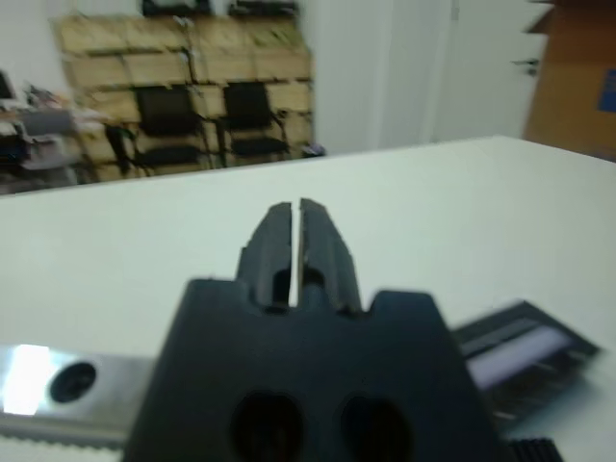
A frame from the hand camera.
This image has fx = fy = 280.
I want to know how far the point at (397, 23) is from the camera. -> It's 244.3 centimeters away.
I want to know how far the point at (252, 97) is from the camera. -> It's 245.9 centimeters away.
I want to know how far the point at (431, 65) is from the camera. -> It's 257.9 centimeters away.
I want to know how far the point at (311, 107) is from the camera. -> It's 276.4 centimeters away.
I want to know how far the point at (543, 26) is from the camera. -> It's 171.2 centimeters away.
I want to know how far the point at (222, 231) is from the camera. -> It's 38.8 centimeters away.
